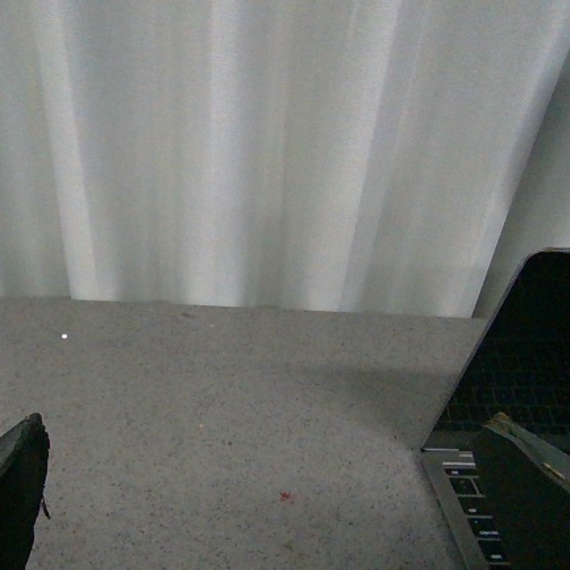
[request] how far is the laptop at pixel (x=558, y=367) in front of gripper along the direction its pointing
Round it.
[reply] approx. 0.22 metres
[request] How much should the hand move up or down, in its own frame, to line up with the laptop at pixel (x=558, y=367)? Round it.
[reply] down 0.14 metres
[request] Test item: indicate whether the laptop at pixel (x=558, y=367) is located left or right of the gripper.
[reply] right
